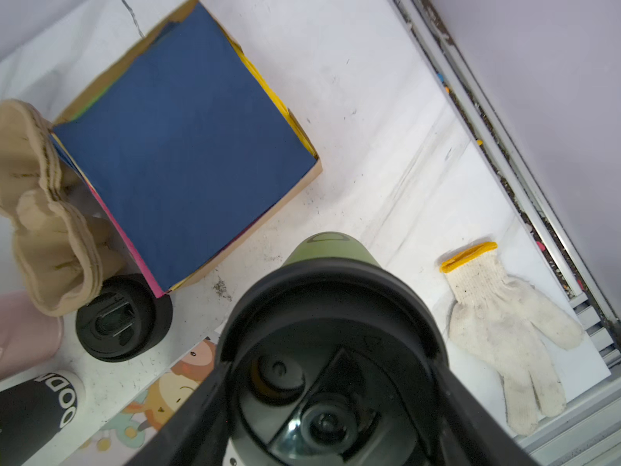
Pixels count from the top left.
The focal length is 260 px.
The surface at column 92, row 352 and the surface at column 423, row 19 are 54.5 cm apart.
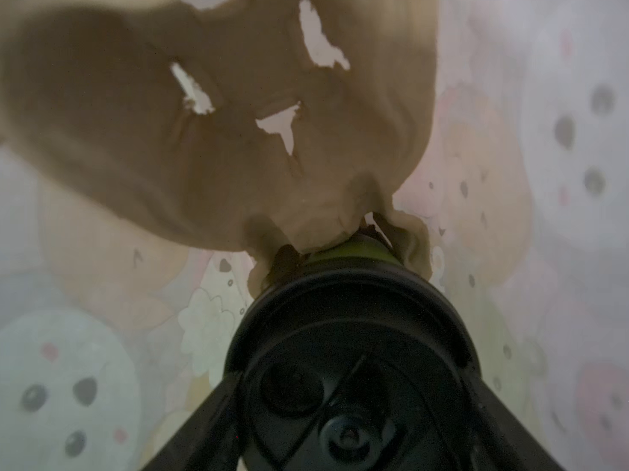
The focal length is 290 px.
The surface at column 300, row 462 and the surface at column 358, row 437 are 1.7 cm apart.
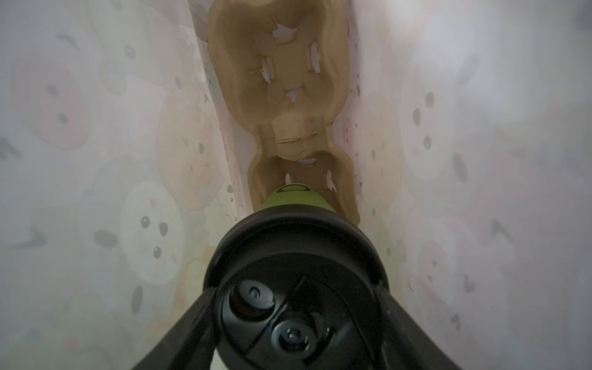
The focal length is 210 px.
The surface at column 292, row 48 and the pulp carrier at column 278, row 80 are 2.7 cm apart.
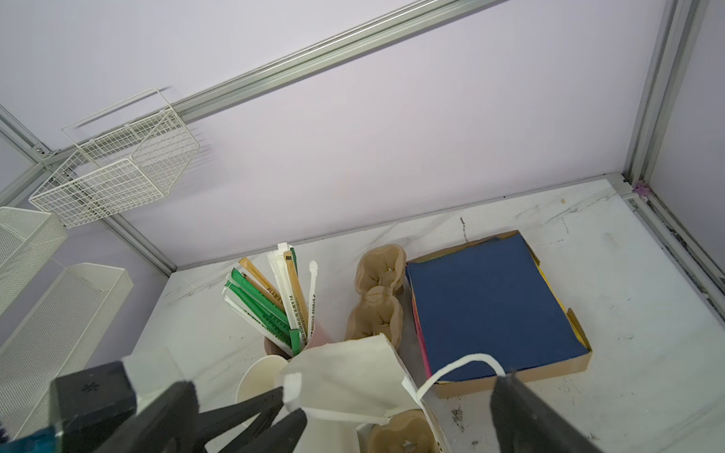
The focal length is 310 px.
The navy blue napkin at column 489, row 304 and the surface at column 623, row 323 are 18.0 cm apart.
